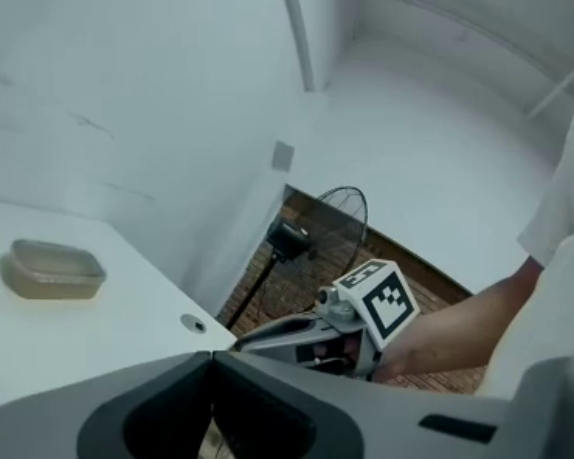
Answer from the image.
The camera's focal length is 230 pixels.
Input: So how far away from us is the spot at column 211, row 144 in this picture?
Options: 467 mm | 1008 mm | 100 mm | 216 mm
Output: 1008 mm
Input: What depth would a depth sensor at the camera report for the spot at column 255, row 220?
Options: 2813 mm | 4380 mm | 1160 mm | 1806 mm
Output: 1806 mm
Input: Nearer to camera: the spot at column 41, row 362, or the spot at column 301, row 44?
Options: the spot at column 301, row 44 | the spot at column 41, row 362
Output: the spot at column 41, row 362
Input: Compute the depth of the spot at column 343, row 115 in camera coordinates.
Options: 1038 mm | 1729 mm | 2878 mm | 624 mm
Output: 1729 mm
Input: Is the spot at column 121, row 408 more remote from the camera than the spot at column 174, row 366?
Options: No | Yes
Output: No
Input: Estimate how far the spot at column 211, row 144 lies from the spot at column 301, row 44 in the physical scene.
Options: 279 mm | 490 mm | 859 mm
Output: 859 mm
